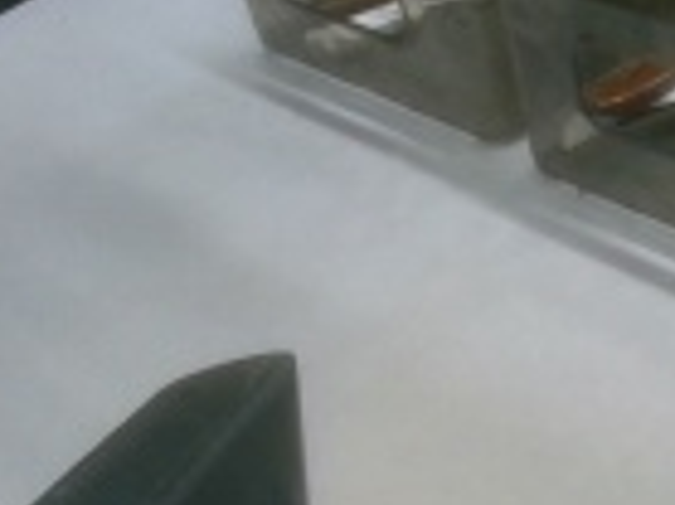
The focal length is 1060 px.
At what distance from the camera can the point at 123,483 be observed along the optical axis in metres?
0.08

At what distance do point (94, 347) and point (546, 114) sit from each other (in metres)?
0.16

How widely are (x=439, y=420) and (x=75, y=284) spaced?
15.3 cm

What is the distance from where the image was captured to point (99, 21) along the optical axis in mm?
542

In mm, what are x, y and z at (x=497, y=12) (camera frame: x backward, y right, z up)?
(-346, 52, 78)

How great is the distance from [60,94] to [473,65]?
21.0 centimetres

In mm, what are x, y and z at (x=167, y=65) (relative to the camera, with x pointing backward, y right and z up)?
(-492, -69, 79)

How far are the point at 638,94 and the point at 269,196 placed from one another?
137 mm

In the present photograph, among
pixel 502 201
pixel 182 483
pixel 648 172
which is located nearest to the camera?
pixel 182 483

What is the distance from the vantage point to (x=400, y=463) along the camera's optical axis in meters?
0.28

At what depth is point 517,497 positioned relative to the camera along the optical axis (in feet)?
0.86

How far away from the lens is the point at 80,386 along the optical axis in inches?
13.64

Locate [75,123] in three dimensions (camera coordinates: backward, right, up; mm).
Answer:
(-474, -102, 51)

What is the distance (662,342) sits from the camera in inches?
11.22

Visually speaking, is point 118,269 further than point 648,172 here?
Yes

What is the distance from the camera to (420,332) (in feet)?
1.04

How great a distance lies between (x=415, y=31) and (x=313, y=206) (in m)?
0.07

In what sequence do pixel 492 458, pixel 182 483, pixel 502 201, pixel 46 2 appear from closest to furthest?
pixel 182 483 < pixel 492 458 < pixel 502 201 < pixel 46 2

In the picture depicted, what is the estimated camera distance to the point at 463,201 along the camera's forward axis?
36.1 centimetres

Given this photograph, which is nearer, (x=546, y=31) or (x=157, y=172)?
(x=546, y=31)

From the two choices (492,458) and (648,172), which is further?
(648,172)

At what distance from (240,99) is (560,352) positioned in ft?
0.68

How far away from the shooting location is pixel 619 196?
329mm
